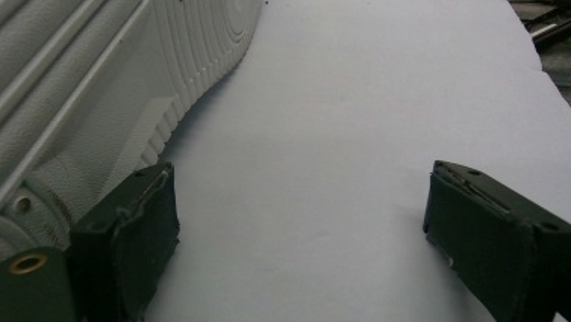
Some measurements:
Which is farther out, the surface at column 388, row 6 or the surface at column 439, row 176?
The surface at column 388, row 6.
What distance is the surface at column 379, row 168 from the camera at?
12.0 cm.
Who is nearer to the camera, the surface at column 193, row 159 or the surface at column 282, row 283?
The surface at column 282, row 283.
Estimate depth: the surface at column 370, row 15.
18.8 cm.
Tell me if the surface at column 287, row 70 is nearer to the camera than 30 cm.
Yes.
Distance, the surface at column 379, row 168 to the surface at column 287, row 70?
6.9 cm.
